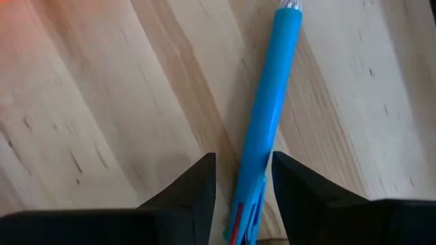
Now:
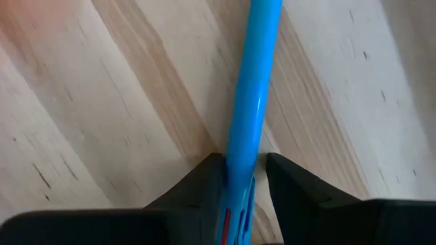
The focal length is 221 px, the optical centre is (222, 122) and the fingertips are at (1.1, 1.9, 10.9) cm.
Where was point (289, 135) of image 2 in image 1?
[299, 139]
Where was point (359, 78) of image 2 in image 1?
[364, 92]
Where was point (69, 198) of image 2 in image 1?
[97, 183]
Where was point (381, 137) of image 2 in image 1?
[382, 146]
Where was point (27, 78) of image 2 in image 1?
[72, 73]
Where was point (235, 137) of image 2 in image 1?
[253, 138]
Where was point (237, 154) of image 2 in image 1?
[250, 153]
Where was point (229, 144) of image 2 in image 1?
[245, 145]
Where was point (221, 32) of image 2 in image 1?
[245, 45]
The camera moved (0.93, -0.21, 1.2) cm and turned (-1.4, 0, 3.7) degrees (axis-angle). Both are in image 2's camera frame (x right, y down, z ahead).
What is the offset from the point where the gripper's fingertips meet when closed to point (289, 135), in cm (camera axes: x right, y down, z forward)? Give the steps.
Match in image 1: (299, 139)
Lens distortion: small
With the camera's turn undone = (299, 139) rotated by (1.4, 0, -3.7) degrees = (300, 129)
Shift in x = 300 - 289 = 11 px
Pixels from centre = 300 - 222 = 78 px
Depth = (focal length · move right - pixels from centre · move ahead) / shift = (221 · 0.93 - 78 · 1.2) / 11 = (205.53 - 93.6) / 11 = 111.93 / 11 = 10.2 cm
Right of the camera = (x - centre x) · depth / focal length = (289 - 222) · 10.2 / 221 = 3.1 cm
Down from the camera = (y - centre y) · depth / focal length = (135 - 122) · 10.2 / 221 = 0.6 cm
From the fingertips = (right, down, depth) - fingertips = (3.1, 0.6, 10.2) - (1.1, 1.9, 10.9) = (2.0, -1.3, -0.7) cm
Between the fingers? maybe
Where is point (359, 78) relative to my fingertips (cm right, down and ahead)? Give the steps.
Match in image 1: (364, 92)
Lens distortion: small
With the camera's turn undone = (364, 92) rotated by (1.4, 0, -3.7) degrees = (362, 77)
Shift in x = 362 - 359 = 3 px, too small to triangulate
Depth by eye ≈ 10.3 cm
Right of the camera = (x - centre x) · depth / focal length = (359 - 222) · 10.3 / 221 = 6.4 cm
Down from the camera = (y - centre y) · depth / focal length = (78 - 122) · 10.3 / 221 = -2.1 cm
From the fingertips = (right, down, depth) - fingertips = (6.4, -2.1, 10.3) - (1.1, 1.9, 10.9) = (5.3, -4.0, -0.6) cm
Between the fingers? no
